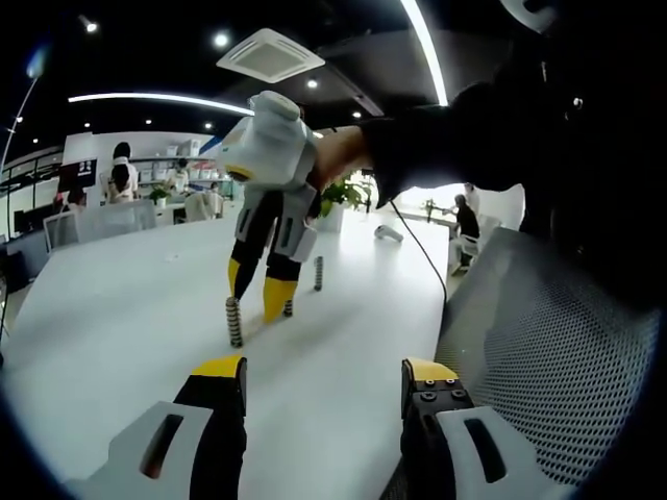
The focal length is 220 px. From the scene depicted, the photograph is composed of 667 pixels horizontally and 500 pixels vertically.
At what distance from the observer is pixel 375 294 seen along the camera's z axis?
38.5cm

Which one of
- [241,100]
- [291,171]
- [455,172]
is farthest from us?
[241,100]

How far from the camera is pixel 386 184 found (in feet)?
0.81

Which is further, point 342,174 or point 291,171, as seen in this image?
point 342,174

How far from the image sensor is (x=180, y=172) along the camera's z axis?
10.707 ft

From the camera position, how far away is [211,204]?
100.71 inches

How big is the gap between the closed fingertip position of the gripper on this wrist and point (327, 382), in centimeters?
8.9

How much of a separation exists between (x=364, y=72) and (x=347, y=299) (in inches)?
137.02

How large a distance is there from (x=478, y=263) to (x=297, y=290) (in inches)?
12.51

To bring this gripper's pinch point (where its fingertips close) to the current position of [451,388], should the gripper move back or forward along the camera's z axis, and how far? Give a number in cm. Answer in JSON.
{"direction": "back", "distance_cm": 4.0}

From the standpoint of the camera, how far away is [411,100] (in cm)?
301.7

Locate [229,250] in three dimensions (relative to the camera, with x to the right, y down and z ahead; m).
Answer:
(-0.287, -0.024, 0.582)

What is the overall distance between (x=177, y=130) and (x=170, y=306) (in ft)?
15.55

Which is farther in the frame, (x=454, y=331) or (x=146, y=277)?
(x=146, y=277)

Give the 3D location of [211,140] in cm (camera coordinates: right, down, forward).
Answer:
(-257.7, -255.6, 374.5)

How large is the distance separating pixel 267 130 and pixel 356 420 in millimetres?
237

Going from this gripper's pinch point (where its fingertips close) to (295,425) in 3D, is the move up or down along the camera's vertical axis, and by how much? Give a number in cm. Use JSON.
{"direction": "down", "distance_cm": 7.0}

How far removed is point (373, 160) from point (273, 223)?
0.439 feet

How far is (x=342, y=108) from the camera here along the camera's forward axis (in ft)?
12.29

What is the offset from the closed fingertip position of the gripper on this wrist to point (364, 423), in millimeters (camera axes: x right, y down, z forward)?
(23, 73, 24)

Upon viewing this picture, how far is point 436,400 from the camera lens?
2.75 inches

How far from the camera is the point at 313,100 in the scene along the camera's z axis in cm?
340.7

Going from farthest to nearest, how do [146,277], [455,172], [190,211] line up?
[190,211]
[146,277]
[455,172]

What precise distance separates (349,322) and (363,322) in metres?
0.02

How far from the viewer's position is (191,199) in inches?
92.53

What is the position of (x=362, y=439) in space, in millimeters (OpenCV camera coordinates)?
(24, 136, 125)

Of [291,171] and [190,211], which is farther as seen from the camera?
[190,211]
